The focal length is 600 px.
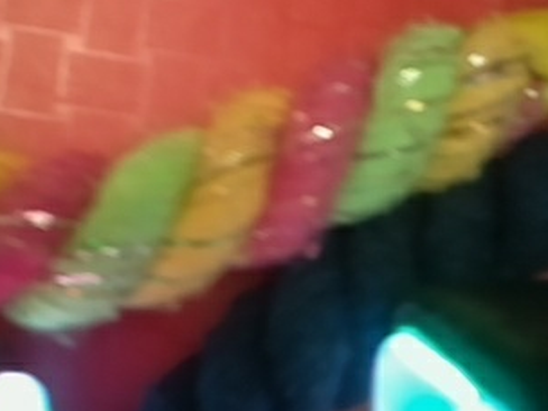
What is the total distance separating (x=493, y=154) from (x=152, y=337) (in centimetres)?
4.5

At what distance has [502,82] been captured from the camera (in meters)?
0.06

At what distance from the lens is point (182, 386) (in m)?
0.07

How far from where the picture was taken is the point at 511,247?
0.07 metres

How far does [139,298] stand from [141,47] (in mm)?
31

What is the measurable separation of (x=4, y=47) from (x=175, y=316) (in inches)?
1.46

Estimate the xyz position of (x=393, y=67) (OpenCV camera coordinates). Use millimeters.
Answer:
(12, -14, 62)

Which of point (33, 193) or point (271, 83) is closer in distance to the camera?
point (33, 193)

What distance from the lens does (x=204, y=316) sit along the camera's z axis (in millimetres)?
72

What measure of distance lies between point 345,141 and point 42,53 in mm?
36

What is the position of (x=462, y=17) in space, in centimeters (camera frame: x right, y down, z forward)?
(2.6, -2.6, 8.2)

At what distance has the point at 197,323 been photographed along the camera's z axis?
0.07m

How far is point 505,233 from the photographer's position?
0.07 meters

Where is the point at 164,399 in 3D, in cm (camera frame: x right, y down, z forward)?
(-1.2, 2.2, 6.7)

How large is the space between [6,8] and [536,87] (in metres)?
0.06

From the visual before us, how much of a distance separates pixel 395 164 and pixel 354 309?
0.058ft

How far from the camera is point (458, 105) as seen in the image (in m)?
0.06

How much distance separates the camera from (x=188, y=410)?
0.07 m

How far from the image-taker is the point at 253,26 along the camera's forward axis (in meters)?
0.07
